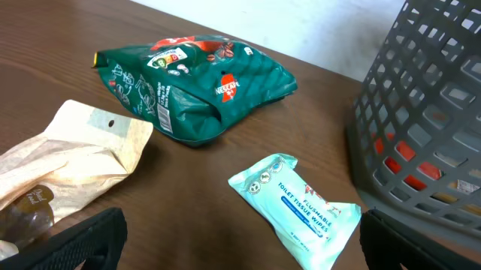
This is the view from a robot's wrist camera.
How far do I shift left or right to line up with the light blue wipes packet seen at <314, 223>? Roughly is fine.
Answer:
66 mm to the right
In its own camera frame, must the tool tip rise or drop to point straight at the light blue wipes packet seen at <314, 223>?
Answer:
down
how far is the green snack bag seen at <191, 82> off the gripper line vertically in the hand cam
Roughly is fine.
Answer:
5 mm up
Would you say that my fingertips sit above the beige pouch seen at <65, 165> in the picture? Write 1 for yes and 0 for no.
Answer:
0
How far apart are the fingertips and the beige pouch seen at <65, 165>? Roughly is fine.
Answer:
170 mm
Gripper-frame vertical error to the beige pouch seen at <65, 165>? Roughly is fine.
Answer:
34 mm down
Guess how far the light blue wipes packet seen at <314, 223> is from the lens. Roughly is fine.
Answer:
220 mm
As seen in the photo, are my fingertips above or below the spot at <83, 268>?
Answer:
above
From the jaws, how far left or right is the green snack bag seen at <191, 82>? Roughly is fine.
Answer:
57 mm to the left
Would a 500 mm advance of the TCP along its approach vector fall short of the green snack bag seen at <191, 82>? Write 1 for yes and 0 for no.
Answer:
0
